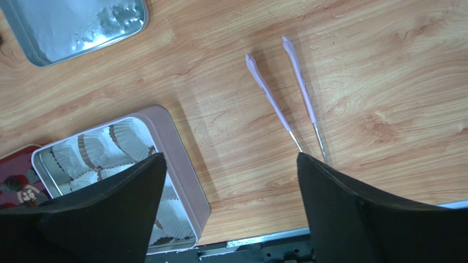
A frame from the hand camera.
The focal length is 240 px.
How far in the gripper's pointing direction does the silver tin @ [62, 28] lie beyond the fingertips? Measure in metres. About 0.206 m.
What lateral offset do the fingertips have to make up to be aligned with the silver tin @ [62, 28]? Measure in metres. 0.213 m to the left.
